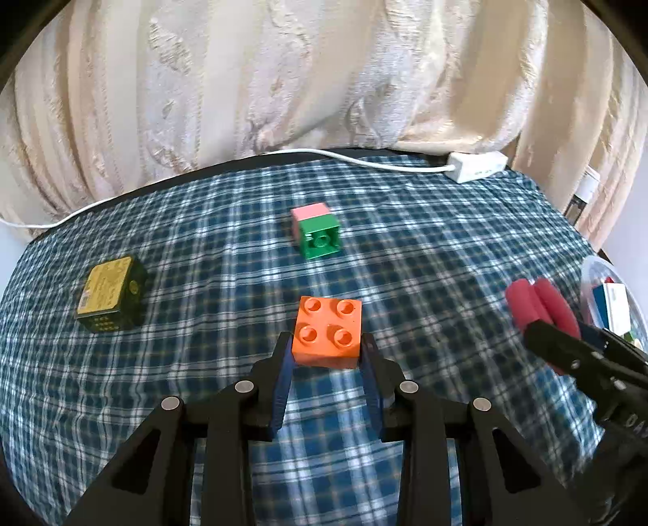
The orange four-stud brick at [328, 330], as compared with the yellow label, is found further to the right in the image.
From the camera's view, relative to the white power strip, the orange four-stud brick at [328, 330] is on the left.
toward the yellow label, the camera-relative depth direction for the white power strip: closer
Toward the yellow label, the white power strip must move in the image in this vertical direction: down.
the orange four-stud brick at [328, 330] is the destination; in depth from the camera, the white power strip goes closer
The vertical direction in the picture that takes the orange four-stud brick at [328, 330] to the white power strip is up.
